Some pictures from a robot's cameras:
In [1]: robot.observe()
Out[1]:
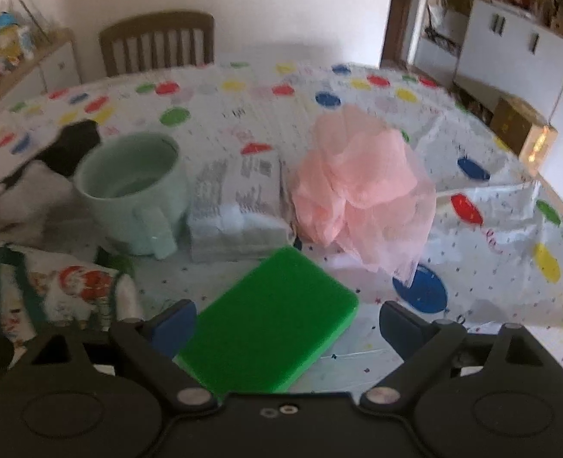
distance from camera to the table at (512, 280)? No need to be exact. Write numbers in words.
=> two hundred forty-two millimetres
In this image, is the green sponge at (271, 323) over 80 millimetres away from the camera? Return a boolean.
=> true
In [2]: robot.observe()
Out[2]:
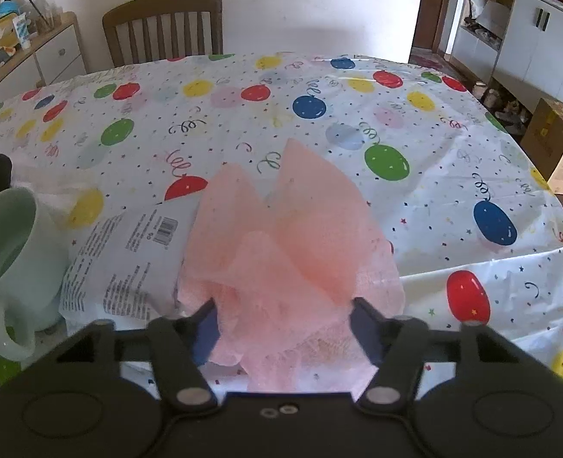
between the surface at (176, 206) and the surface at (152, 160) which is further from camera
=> the surface at (152, 160)
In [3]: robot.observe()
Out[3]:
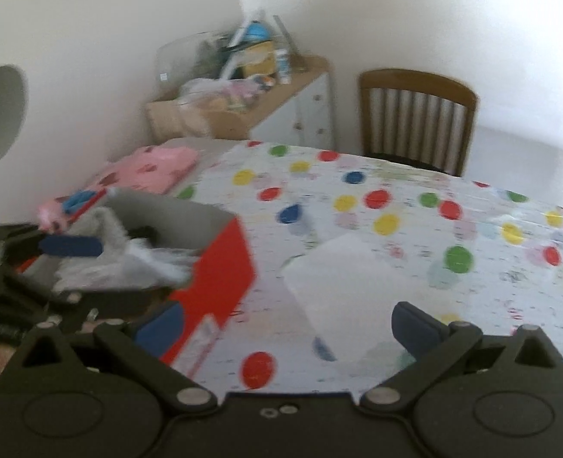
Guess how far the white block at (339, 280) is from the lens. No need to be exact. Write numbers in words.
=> four hundred four millimetres
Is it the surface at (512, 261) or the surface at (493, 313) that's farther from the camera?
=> the surface at (512, 261)
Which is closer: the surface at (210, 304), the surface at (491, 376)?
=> the surface at (491, 376)
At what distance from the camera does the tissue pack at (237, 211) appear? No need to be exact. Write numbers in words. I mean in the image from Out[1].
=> two hundred thirty-nine millimetres
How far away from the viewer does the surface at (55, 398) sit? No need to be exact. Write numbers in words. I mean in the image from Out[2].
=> forty-seven millimetres
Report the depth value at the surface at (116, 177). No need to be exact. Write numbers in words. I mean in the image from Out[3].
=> seven hundred two millimetres
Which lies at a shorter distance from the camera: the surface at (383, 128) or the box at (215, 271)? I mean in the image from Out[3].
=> the box at (215, 271)
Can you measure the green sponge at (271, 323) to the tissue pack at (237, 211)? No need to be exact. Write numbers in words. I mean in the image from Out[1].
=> ninety-two millimetres
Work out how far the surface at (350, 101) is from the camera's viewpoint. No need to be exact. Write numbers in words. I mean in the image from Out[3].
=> one thousand one hundred eighty-four millimetres
